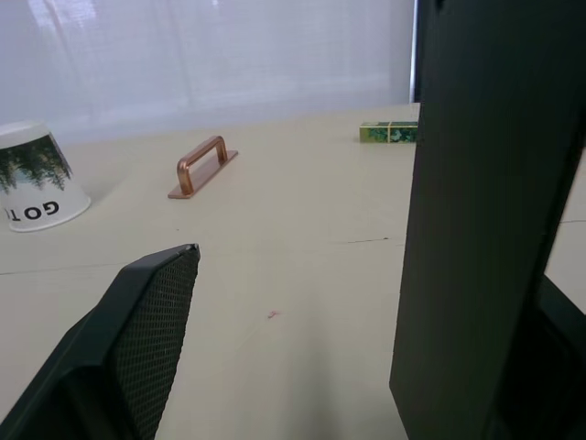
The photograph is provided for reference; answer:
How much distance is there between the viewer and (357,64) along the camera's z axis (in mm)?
707

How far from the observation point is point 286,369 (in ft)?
0.567

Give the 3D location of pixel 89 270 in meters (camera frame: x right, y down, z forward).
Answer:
(-0.154, 0.040, 0.275)

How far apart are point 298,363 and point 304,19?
26.24 inches

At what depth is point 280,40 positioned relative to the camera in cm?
68.9

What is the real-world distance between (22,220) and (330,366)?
13.12 inches

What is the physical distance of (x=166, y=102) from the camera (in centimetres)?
74.5

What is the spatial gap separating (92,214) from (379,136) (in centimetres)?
33.0

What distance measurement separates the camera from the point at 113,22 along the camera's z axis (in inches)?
26.77

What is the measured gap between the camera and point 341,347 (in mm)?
180

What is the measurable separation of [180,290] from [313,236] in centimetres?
19.5

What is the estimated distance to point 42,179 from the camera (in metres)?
0.339

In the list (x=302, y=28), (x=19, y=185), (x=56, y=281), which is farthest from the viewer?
(x=302, y=28)

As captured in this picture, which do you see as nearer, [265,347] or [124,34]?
[265,347]

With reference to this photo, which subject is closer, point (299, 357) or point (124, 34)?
point (299, 357)

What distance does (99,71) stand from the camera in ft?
2.361

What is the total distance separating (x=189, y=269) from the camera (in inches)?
3.70

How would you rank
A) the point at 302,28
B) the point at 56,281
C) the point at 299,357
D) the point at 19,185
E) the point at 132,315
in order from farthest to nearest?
the point at 302,28 → the point at 19,185 → the point at 56,281 → the point at 299,357 → the point at 132,315

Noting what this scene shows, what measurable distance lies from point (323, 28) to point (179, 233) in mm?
547

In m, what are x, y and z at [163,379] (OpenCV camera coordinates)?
(-0.026, 0.033, 0.073)

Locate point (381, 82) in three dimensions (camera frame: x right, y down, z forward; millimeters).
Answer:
(182, -275, 721)

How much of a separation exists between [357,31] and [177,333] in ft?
2.381

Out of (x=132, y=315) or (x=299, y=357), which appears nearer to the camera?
(x=132, y=315)
